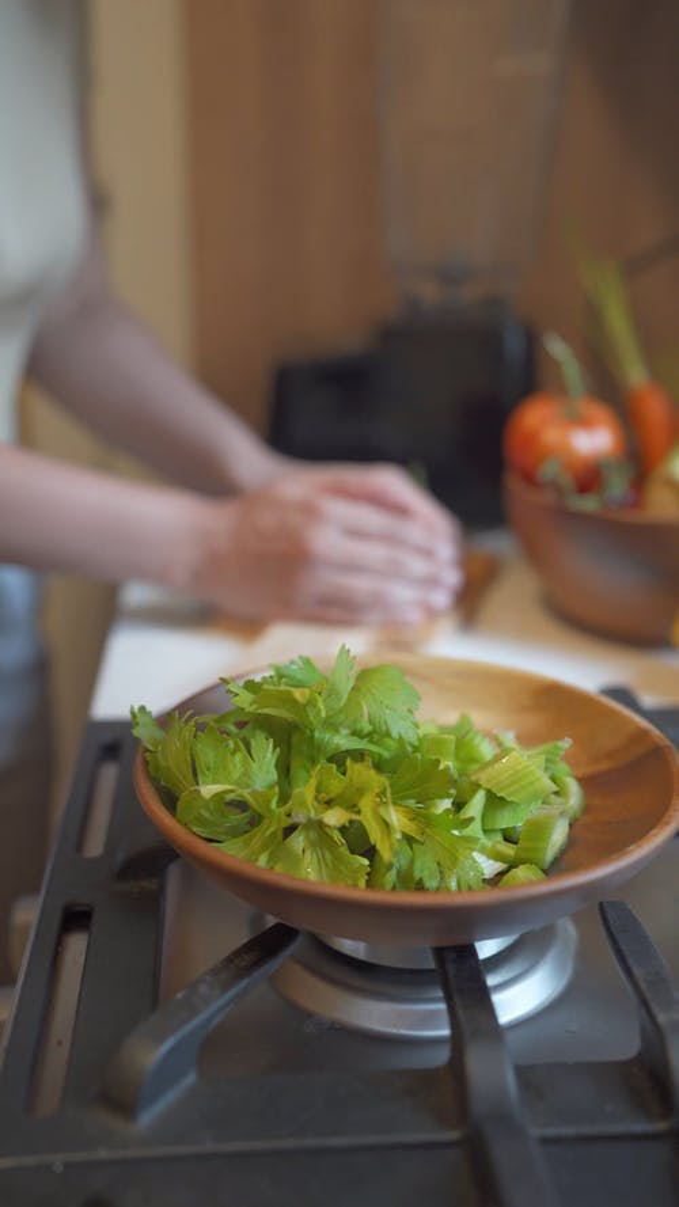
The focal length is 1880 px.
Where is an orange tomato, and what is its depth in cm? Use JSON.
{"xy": [562, 436], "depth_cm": 105.8}
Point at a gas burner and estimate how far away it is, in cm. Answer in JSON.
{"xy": [418, 983], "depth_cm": 68.4}
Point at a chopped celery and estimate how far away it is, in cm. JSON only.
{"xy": [364, 785], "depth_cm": 67.4}
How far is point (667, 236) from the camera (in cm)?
118.6
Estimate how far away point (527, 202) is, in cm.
120.4
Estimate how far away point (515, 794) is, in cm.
69.1
